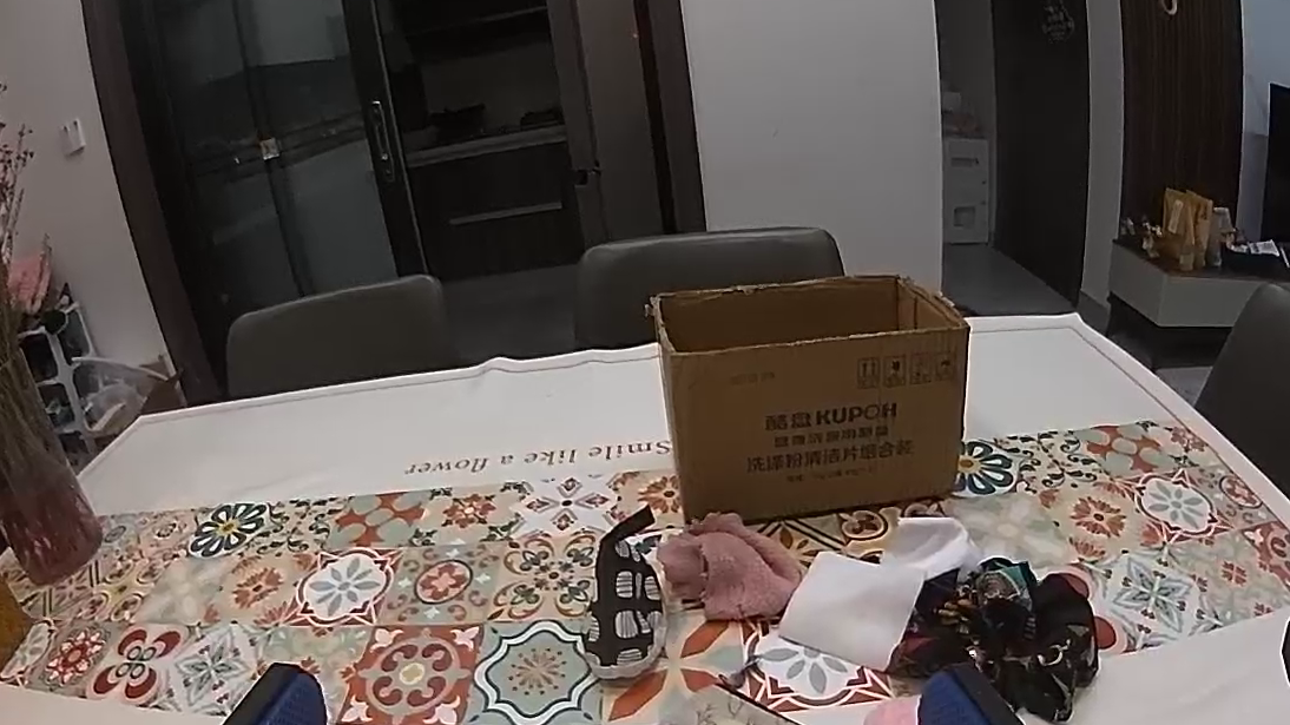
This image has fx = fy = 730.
If the camera panned right, would the white cloth at 849,611's distance from the centre of the view grow?
Answer:
no
If you swept your gaze across the photo from one side edge to the other, which edge, left or right, should you start from to reach the white cloth at 849,611 as late as possible?
Answer:
left
Which side of the image, left or right, is farther from the bright tile-pattern cloth at 442,606?
Answer:
right
